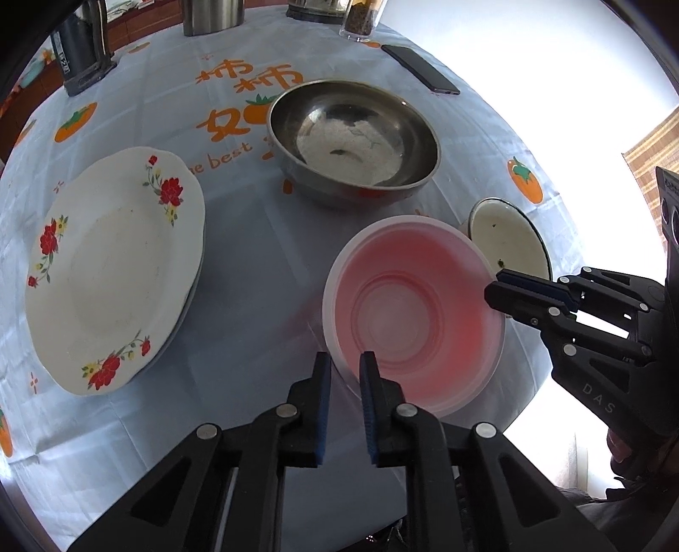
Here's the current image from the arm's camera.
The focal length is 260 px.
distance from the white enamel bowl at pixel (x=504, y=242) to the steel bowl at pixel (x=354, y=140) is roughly 176 millimetres
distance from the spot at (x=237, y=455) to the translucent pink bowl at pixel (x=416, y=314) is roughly 156 millimetres
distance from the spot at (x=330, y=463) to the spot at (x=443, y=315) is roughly 134 millimetres
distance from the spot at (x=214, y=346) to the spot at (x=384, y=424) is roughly 129 millimetres
